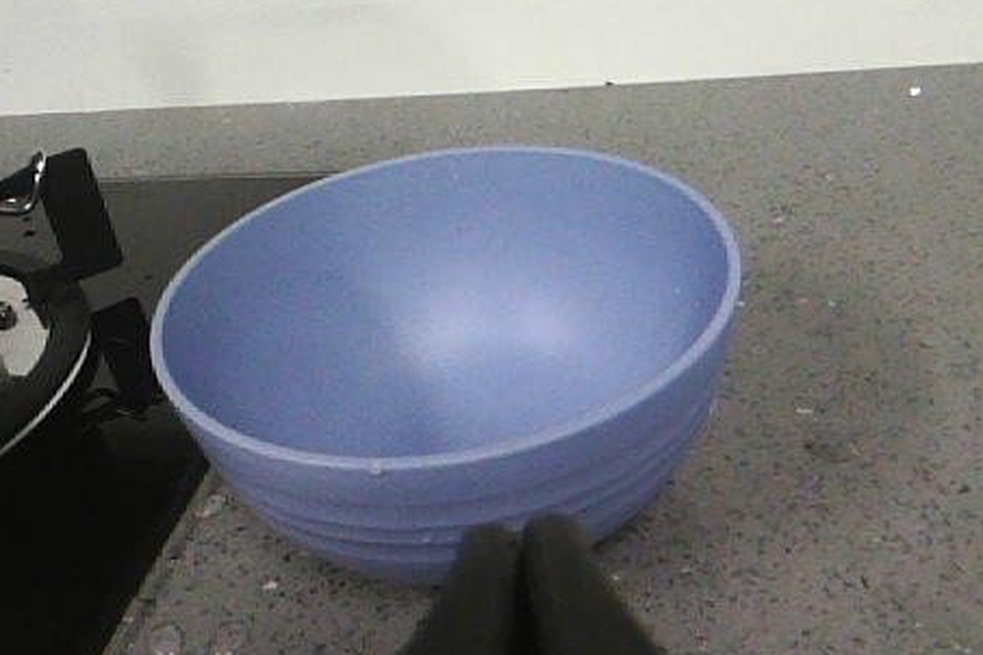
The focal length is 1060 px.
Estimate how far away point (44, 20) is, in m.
0.573
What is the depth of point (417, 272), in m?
0.343
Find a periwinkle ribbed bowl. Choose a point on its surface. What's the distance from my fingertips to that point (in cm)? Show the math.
Where the fingertips would meet: at (531, 599), depth: about 11.7 cm
Periwinkle ribbed bowl: at (441, 343), depth: about 34.4 cm
Ahead = object depth - fingertip depth = 34.4 - 11.7 = 22.7 cm
Right of the fingertips: about -2.8 cm
Down from the fingertips: about -2.1 cm
Straight-line distance = sqrt(ahead^2 + right^2 + down^2) = sqrt(22.7^2 + (-2.8)^2 + (-2.1)^2) = 23.0 cm
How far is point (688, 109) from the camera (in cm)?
51.2
